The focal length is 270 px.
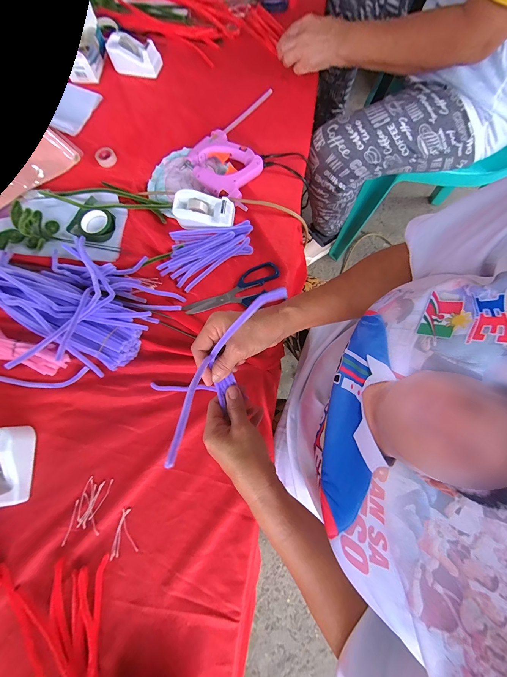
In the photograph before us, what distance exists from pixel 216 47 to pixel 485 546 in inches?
38.24

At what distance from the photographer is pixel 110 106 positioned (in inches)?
22.95

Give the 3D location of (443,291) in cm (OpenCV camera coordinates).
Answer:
(12.9, -3.2, 18.2)

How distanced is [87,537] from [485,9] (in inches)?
37.61

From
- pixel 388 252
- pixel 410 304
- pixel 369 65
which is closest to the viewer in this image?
pixel 410 304

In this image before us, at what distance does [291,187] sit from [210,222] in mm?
176

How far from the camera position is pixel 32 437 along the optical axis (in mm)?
389

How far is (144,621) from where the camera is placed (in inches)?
13.56

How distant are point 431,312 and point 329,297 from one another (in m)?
0.14

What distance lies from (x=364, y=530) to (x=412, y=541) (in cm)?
3.7

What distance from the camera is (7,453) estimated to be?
13.99 inches

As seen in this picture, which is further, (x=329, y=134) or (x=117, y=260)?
(x=329, y=134)

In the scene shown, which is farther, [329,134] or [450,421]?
[329,134]

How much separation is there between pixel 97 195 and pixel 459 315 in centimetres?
59.2

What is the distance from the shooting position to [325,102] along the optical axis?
0.99 m

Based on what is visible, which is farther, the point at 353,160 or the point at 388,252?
the point at 353,160

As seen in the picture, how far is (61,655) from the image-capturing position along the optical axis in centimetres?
33.1

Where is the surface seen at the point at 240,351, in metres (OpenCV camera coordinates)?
(-0.015, 0.015, 0.298)

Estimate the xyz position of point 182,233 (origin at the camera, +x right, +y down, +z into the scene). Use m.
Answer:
(-0.129, -0.189, 0.483)

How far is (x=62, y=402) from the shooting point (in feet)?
1.35

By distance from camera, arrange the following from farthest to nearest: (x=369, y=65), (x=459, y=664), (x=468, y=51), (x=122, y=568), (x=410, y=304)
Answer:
(x=369, y=65)
(x=468, y=51)
(x=122, y=568)
(x=410, y=304)
(x=459, y=664)

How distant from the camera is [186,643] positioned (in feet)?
1.12

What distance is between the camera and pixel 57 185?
0.52 metres
